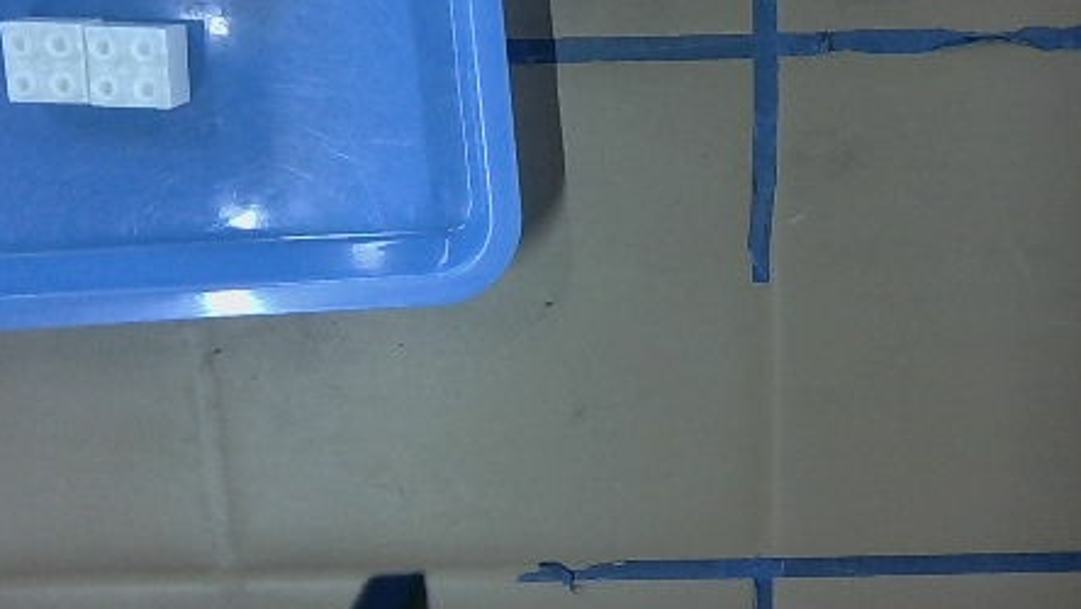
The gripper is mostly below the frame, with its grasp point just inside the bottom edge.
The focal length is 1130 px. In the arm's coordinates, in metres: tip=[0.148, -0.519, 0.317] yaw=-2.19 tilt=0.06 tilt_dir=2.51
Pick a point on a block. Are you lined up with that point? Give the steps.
Block: pixel (135, 62)
Where the gripper would land: (714, 191)
Gap right in the image ≈ -0.228 m
Gap up in the image ≈ 0.060 m
Image right, in the arm's axes = (cos(yaw), sin(yaw)) = (cos(-2.19), sin(-2.19)) = (-0.580, -0.814)
Image up, in the arm's axes = (-sin(yaw), cos(yaw)) = (0.814, -0.580)
Move = gap right × image right + gap up × image up = -0.228 × (-0.580, -0.814) + 0.060 × (0.814, -0.580) = (0.181, 0.151) m
Target = tip + move = (0.148, -0.519) + (0.181, 0.151) = (0.329, -0.368) m
Distance to move = √(0.181² + 0.151²) = 0.236 m
Lined up (within 0.02 m)? 0.236 ≥ 0.02, so no
